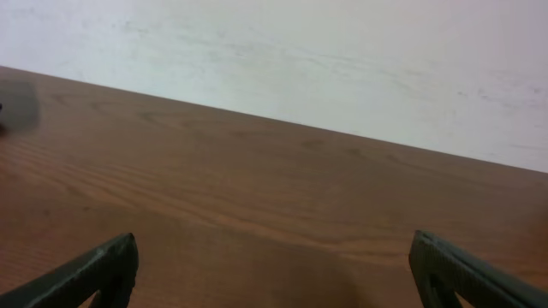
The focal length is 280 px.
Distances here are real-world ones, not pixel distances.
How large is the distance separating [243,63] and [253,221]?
1.169 ft

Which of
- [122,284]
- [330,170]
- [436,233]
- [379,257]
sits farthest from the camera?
[330,170]

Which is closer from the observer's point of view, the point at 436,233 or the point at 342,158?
the point at 436,233

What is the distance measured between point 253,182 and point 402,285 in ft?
0.74

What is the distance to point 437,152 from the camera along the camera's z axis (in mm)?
586

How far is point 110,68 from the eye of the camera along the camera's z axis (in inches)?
24.72

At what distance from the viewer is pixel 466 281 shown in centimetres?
6.9

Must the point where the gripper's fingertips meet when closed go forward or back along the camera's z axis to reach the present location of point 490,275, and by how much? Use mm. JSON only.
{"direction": "back", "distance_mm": 31}

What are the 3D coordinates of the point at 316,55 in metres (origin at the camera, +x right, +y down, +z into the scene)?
(0.088, -0.191, 0.542)

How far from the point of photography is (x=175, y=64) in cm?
59.8

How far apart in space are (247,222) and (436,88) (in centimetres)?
45.0

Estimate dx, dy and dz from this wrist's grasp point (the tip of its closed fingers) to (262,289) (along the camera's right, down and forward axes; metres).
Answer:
(-0.008, 0.096, 0.169)

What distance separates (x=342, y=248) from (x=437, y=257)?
0.846 feet

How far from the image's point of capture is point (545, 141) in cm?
54.7

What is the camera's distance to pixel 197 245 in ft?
0.98

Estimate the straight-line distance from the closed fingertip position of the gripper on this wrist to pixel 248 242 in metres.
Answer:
0.23

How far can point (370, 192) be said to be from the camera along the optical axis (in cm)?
42.6

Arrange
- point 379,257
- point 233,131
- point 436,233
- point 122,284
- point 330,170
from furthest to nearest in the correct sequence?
point 233,131
point 330,170
point 436,233
point 379,257
point 122,284

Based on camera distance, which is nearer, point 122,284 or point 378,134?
point 122,284

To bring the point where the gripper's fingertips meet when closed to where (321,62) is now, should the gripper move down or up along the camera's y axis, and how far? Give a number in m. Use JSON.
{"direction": "up", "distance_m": 0.214}

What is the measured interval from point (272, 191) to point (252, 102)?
27.2 cm

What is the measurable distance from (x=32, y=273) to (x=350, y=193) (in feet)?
1.24

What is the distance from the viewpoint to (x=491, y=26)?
47.5cm

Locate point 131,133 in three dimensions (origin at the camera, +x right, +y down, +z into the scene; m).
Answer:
(-0.245, -0.033, 0.483)

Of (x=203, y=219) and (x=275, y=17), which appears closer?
(x=203, y=219)

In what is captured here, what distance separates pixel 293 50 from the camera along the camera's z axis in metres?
0.55

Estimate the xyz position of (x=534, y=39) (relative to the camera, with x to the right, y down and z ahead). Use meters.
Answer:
(0.452, -0.194, 0.474)
